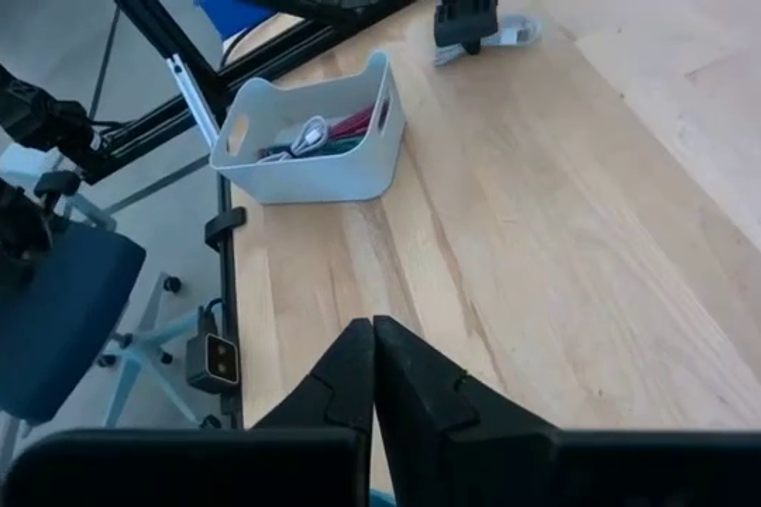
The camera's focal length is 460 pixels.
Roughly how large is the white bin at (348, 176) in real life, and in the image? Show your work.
Physical size ≈ 21.8 cm
Edges: (210, 161), (404, 118)
Size in the image = sqrt((404 - 210)^2 + (161 - 118)^2) = 199 px
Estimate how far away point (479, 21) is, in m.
0.449
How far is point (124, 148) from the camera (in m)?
0.750
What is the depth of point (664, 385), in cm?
29.4
